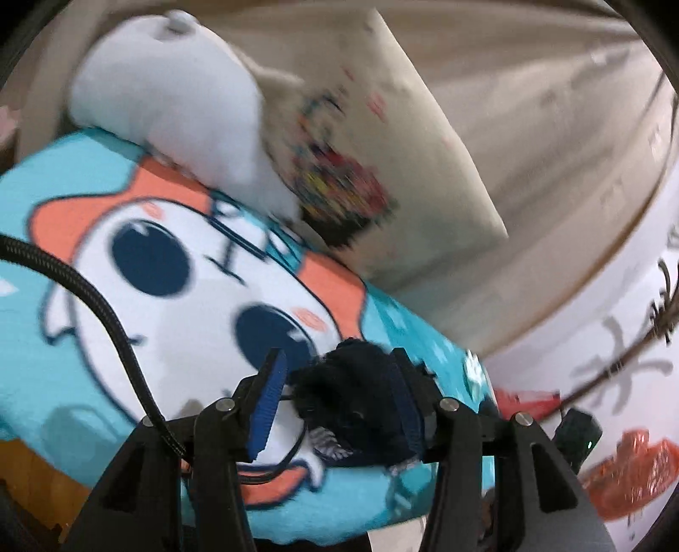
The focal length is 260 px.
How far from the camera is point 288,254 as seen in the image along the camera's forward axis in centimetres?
36.4

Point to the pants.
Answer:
[361,408]

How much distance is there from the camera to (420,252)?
402 millimetres

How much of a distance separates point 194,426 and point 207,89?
32.4 cm

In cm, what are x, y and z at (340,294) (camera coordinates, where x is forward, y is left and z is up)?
(39.2, -0.4, -1.5)

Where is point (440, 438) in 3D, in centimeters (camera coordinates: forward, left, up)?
(6.7, -3.3, -4.9)

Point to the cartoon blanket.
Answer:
[85, 340]

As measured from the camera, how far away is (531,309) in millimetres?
571

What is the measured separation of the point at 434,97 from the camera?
331mm

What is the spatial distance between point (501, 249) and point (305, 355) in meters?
0.407

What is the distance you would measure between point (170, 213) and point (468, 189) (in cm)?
37.2

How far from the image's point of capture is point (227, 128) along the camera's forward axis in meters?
0.251

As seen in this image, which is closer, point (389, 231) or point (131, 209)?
point (131, 209)

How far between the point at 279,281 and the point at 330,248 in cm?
11.7

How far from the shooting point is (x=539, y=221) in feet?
1.228

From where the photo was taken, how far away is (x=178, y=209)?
0.880 ft

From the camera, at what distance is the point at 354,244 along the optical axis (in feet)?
1.261

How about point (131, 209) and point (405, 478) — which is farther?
point (405, 478)

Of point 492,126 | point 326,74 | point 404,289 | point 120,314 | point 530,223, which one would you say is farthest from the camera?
point 404,289
